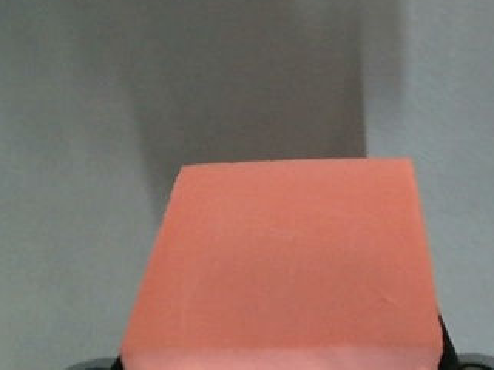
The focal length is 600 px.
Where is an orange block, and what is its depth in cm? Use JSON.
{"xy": [281, 346], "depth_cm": 11.3}
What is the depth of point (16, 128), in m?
0.195
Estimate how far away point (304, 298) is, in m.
0.122
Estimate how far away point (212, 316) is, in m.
0.118
